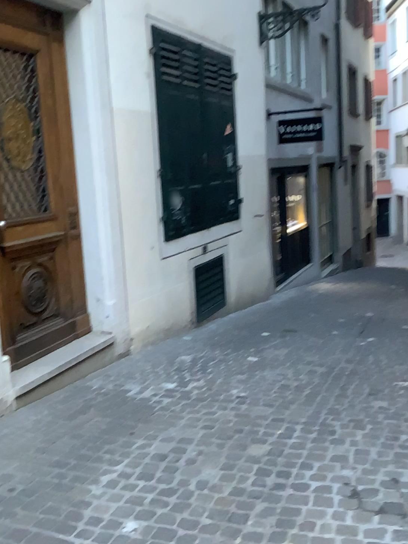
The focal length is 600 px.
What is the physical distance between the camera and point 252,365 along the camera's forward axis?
4.69m

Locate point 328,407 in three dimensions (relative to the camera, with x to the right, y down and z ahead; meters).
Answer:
(0.76, 0.83, 3.68)

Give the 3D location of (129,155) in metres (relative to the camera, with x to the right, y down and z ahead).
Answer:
(-0.62, -0.97, 4.97)

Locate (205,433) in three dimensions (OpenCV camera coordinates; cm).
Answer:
(1, 89, 335)

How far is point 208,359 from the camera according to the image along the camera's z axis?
486cm

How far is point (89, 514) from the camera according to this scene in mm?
2578

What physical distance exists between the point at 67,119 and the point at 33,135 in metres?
0.47

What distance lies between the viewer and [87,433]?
133 inches

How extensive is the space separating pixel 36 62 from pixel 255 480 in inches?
126

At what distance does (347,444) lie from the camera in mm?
3123

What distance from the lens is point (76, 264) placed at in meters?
4.79

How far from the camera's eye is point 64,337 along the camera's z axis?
4643 mm

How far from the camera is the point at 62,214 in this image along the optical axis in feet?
15.2

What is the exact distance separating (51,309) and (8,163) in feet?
3.72

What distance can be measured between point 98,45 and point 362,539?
3.91 metres

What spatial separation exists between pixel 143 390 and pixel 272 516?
5.77ft

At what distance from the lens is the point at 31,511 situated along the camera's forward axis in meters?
2.61

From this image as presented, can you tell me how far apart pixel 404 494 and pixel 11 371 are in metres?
2.55
